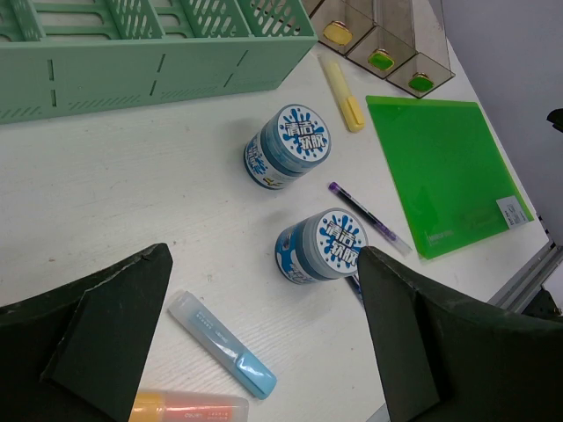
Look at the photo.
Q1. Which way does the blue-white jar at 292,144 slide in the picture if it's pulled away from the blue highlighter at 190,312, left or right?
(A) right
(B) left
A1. A

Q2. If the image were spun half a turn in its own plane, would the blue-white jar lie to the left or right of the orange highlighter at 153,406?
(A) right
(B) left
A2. B

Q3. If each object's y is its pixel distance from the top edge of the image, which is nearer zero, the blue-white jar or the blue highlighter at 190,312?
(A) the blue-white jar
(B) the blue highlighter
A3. A

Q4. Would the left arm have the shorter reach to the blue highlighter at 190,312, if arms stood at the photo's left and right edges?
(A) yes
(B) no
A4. A

